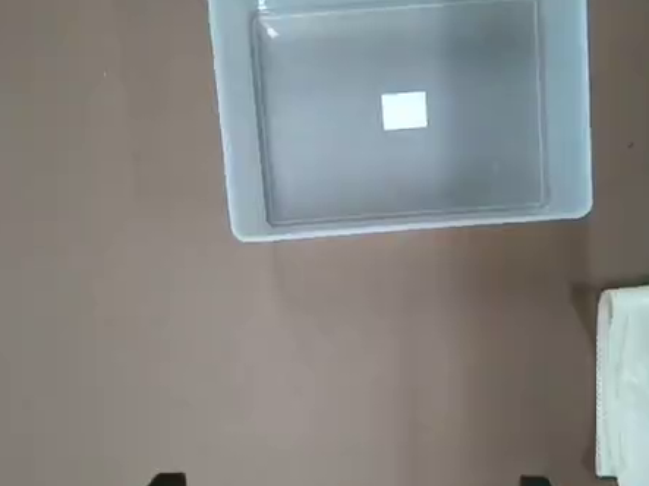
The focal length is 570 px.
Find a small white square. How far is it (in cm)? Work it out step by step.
Pixel: (403, 109)
Endpoints: (383, 112), (427, 109)
Apparent size = √((427 − 383)² + (112 − 109)²) = 44 px
True size ≈ 4.6 cm
Distance from the camera = focal length × true size / apparent size = 570 × 4.6 / 44 = 59.6 cm
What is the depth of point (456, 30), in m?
0.581
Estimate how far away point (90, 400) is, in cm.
62.9
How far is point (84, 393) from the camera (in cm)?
62.7
